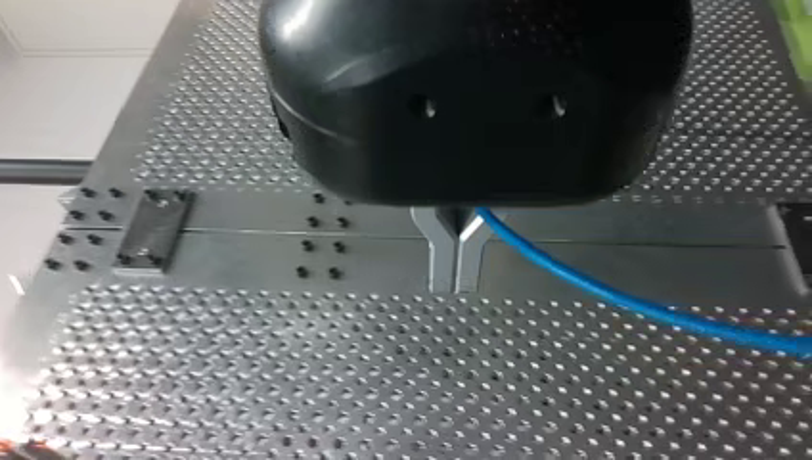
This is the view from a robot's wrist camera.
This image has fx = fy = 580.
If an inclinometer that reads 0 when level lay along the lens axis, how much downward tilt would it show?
52 deg
